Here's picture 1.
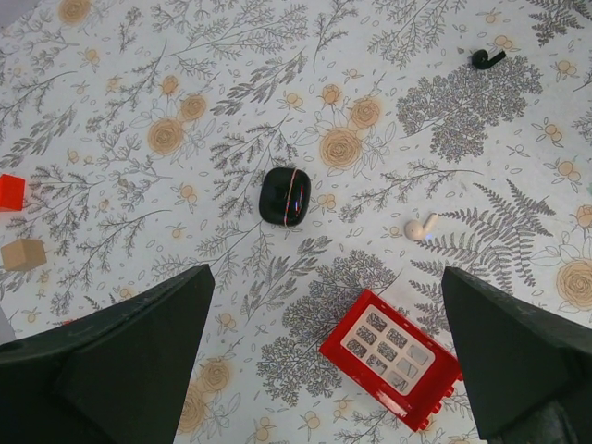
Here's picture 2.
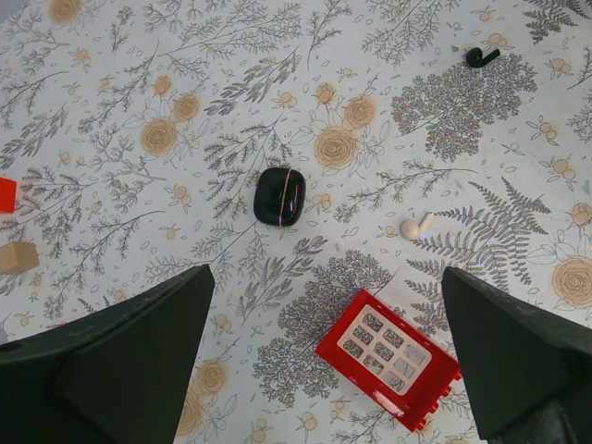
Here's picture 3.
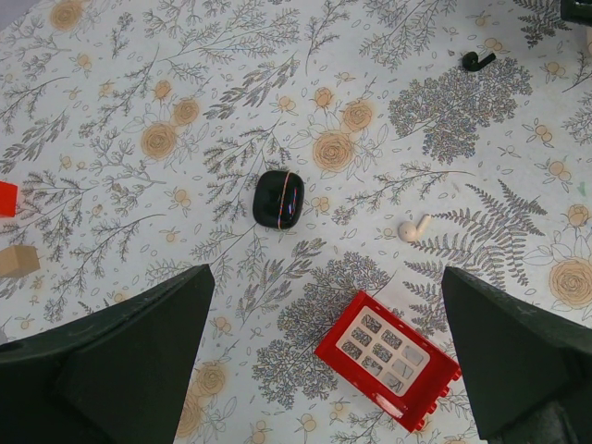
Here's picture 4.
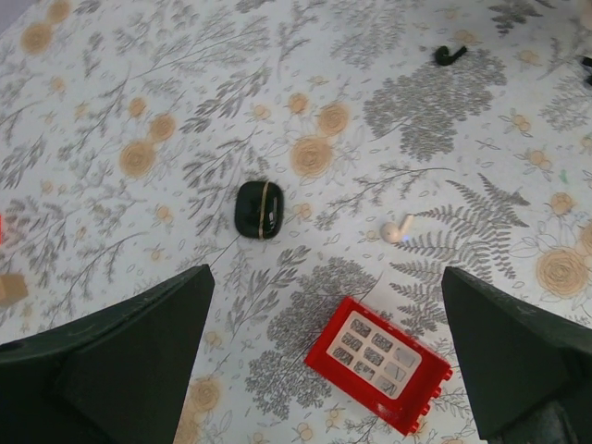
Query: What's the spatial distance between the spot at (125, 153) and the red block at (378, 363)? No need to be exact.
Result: About 325 mm
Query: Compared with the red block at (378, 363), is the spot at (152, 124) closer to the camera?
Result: Nope
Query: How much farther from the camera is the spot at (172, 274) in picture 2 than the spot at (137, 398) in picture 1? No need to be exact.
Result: 294 mm
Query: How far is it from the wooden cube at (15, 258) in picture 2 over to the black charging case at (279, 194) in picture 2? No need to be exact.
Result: About 270 mm
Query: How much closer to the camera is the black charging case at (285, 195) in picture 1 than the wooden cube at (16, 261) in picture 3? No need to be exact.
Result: 56 mm
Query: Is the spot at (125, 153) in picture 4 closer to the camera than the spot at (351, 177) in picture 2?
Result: Nope
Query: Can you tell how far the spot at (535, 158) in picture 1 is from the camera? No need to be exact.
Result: About 329 mm
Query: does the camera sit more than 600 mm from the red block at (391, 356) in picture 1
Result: Nope
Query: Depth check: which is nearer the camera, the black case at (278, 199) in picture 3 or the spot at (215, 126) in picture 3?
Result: The black case at (278, 199) in picture 3
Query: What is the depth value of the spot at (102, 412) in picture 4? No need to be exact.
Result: About 83 mm
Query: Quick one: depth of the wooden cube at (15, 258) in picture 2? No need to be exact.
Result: About 406 mm
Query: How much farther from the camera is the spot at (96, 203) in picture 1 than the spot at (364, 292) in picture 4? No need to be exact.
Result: 84 mm
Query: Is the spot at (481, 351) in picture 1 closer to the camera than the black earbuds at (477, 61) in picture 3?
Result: Yep
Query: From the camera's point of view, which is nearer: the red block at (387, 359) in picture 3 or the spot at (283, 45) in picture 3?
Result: The red block at (387, 359) in picture 3
